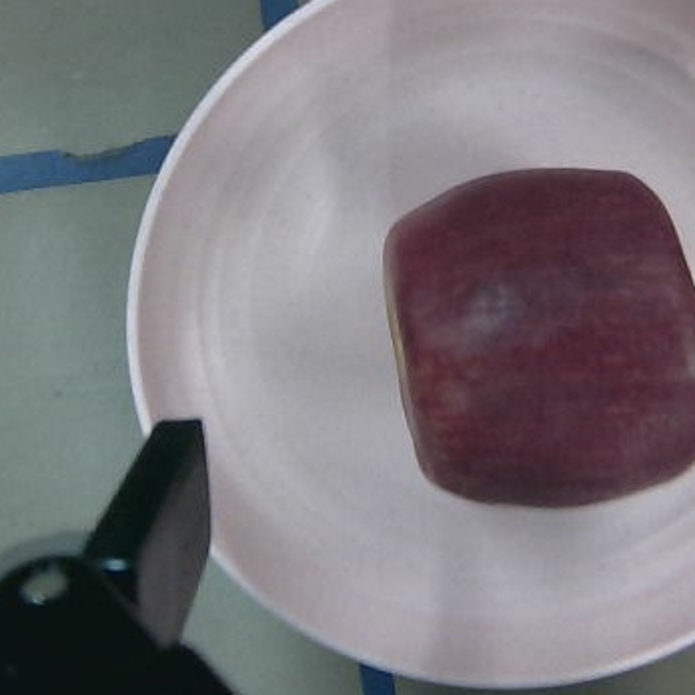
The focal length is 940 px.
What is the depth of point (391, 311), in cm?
19.8
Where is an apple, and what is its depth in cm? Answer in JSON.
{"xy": [551, 331], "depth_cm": 17.2}
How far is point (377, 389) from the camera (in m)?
0.26
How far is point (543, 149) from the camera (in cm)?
24.5
